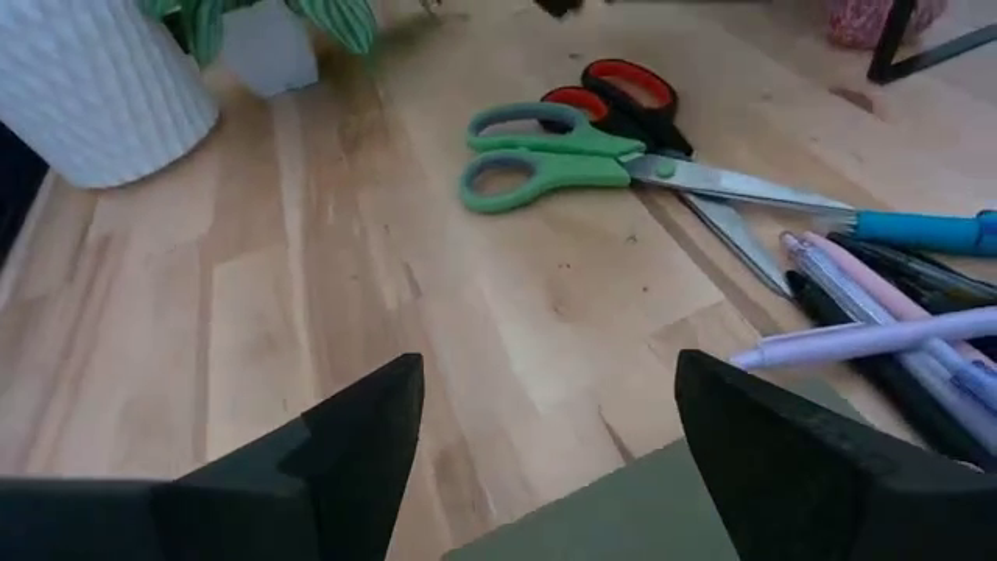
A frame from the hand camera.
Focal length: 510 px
- lateral correction for the plant at (351, 24): 4.2 in left
- lateral correction for the scissors at (586, 156): 1.3 in right
- lateral correction for the white ribbed cup at (109, 106): 10.2 in left
